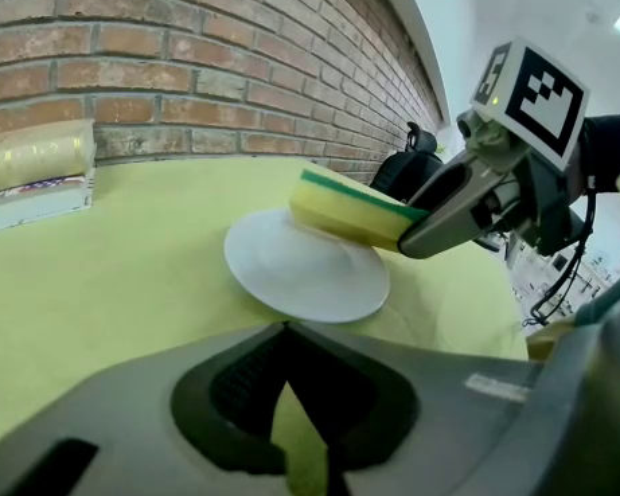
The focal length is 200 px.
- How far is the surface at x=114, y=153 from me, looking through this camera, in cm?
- It's 22.5 cm away.
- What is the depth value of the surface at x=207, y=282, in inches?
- I'd say 5.4 in.
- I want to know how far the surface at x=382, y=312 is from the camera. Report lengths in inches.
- 6.5 in or so.
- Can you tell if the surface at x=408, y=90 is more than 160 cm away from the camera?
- no
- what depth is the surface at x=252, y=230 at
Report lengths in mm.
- Around 193 mm.
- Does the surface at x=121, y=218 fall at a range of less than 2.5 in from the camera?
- no
